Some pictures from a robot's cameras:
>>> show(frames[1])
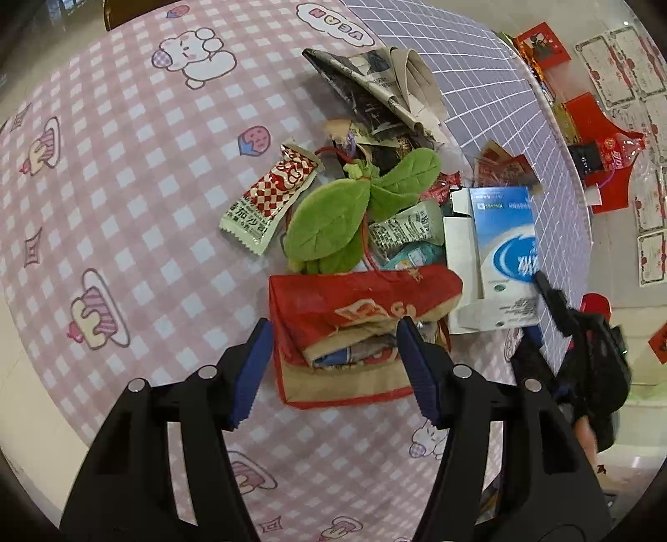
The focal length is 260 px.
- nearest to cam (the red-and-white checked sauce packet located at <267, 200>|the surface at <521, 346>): The red-and-white checked sauce packet located at <267, 200>
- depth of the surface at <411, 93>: 21.2cm
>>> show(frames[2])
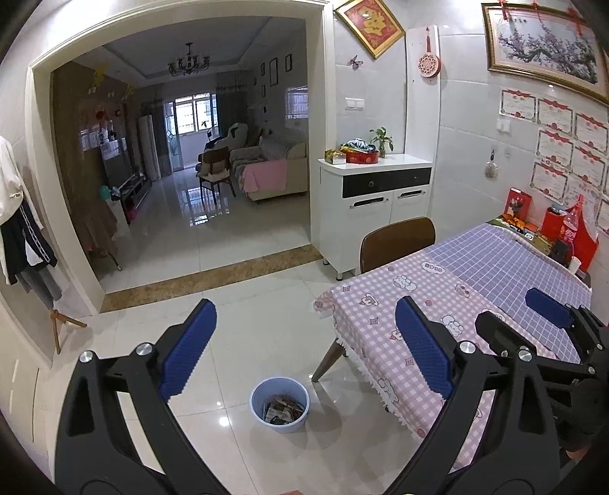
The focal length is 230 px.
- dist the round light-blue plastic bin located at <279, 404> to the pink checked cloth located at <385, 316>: 72.3cm
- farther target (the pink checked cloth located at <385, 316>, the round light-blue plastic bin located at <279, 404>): The round light-blue plastic bin
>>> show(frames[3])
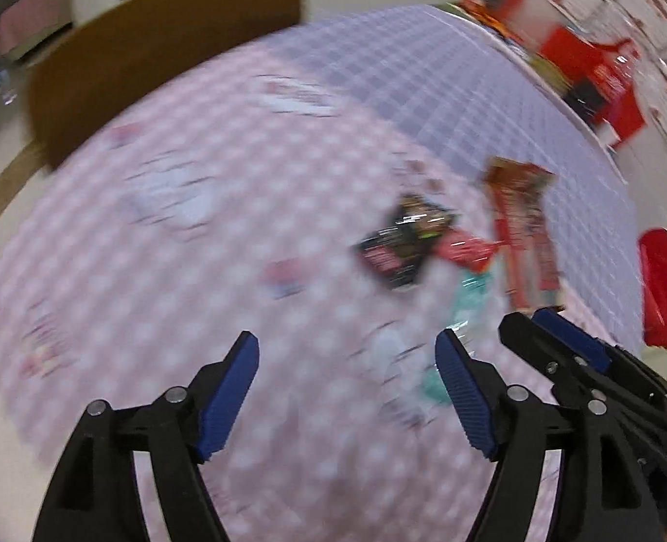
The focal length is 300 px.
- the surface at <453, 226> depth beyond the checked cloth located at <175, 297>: 8.2cm
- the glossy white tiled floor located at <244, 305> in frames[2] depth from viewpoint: 159.5cm
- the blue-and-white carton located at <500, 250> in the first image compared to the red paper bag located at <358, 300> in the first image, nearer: The red paper bag
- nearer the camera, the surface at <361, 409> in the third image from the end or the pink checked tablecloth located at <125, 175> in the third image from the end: The pink checked tablecloth located at <125, 175> in the third image from the end
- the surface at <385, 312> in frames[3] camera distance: 21.5cm
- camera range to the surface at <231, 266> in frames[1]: 14.7cm
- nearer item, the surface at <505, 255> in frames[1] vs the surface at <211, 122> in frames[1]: The surface at <211, 122> in frames[1]
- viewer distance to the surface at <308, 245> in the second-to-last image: 227.4cm
